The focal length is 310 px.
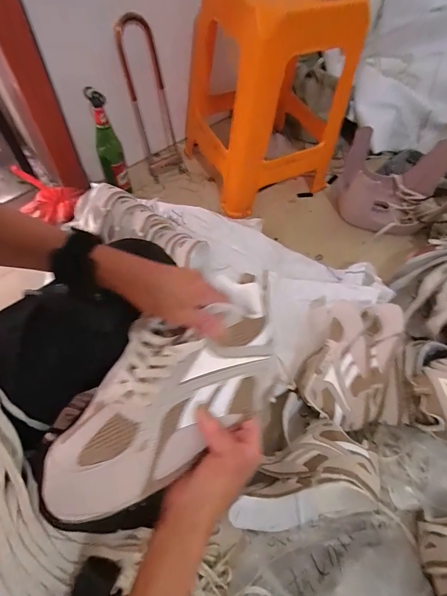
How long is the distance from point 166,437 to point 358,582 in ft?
1.68

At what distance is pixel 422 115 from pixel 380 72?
20.1cm

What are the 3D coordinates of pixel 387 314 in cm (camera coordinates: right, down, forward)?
(33.6, 3.6, 64.4)

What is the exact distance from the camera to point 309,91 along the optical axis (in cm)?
111.4

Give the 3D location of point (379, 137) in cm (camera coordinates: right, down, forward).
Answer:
(55.7, -57.2, 114.7)

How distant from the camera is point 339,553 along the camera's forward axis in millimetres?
555

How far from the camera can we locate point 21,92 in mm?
789

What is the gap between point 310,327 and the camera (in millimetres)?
736

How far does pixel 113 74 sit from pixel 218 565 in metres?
1.09

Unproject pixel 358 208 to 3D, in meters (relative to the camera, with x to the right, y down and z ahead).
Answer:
(0.400, -0.265, 0.948)

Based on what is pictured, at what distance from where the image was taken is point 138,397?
0.27m

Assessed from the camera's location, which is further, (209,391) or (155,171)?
(155,171)

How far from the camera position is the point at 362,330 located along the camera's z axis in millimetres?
616

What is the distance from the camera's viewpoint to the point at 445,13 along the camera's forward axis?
3.142 feet

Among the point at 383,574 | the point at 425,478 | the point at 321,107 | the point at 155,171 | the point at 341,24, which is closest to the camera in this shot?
the point at 383,574

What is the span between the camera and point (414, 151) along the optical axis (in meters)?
1.12

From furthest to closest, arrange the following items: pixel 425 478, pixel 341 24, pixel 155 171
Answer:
pixel 155 171 → pixel 341 24 → pixel 425 478

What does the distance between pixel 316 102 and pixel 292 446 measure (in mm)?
1141

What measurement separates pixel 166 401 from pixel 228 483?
8.4cm

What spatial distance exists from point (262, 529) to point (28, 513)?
0.46 metres

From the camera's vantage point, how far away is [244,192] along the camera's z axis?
37.50 inches

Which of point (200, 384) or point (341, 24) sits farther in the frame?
point (341, 24)

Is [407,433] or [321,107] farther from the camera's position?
[321,107]
